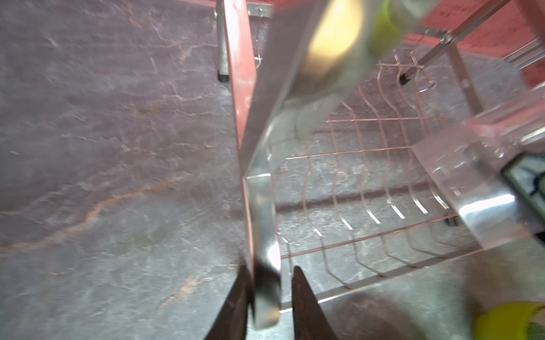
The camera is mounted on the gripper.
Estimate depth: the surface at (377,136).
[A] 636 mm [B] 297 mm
[B] 297 mm
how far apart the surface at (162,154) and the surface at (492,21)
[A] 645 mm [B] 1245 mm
[A] 645 mm
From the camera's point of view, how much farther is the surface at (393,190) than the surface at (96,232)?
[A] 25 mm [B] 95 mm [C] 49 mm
[B] 95 mm
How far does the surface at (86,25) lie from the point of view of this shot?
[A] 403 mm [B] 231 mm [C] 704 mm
[B] 231 mm
